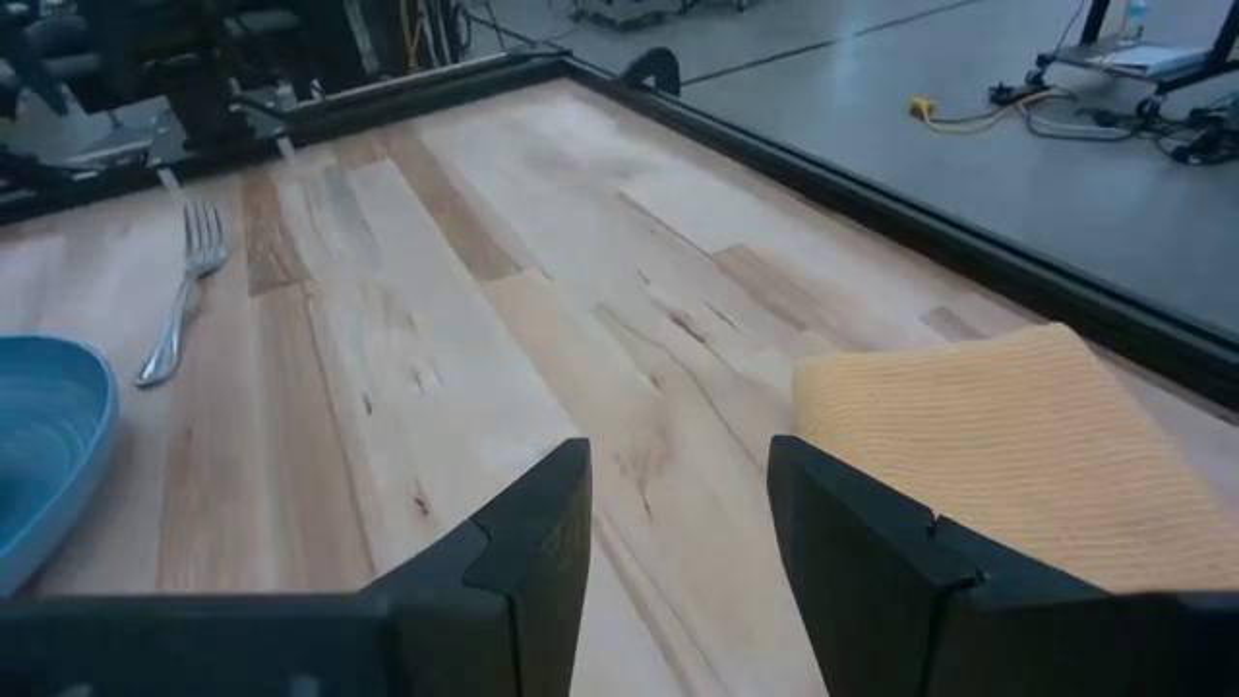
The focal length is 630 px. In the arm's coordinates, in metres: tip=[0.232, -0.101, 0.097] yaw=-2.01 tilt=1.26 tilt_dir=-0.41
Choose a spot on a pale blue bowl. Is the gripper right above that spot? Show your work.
Pale blue bowl: pixel (59, 380)
Spot straight below the gripper: below the picture
Gap right in the picture ≈ -0.314 m
Gap up in the picture ≈ 0.170 m
Picture right, in the arm's axes = (cos(yaw), sin(yaw)) = (cos(-2.01), sin(-2.01)) = (-0.425, -0.905)
Picture up, in the arm's axes = (-sin(yaw), cos(yaw)) = (0.905, -0.425)
Move = gap right · picture right + gap up · picture up = -0.314 · (-0.425, -0.905) + 0.170 · (0.905, -0.425) = (0.287, 0.212) m
Target = tip + move = (0.232, -0.101) + (0.287, 0.212) = (0.519, 0.111) m
Distance to move = √(0.287² + 0.212²) = 0.357 m
Lined up (within 0.02 m)? 0.357 ≥ 0.02, so no
